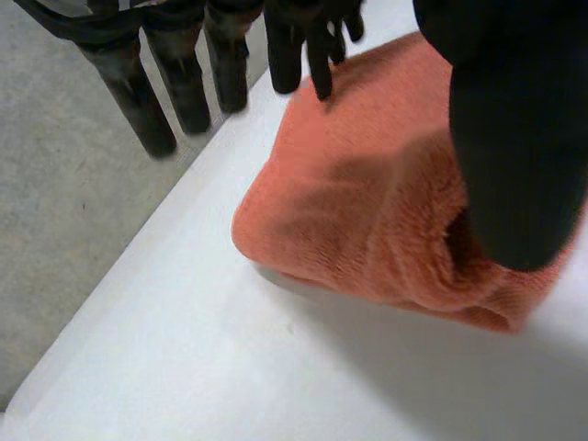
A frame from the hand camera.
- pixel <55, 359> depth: 55.5 cm
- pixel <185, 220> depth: 51.1 cm
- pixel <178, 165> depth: 68.6 cm
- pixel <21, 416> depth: 50.7 cm
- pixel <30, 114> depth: 55.6 cm
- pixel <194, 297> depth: 35.8 cm
